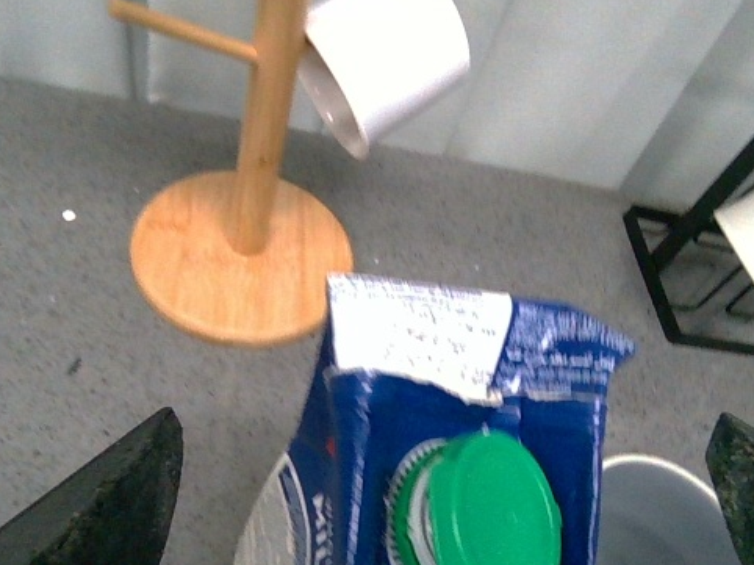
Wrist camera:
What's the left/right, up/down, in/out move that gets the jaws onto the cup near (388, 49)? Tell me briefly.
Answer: Go 0.6 cm left, 3.6 cm up and 22.1 cm forward.
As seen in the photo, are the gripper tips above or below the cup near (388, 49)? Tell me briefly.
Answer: The gripper tips appear below the cup near (388, 49) in the photo.
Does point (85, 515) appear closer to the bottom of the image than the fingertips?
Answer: Yes.
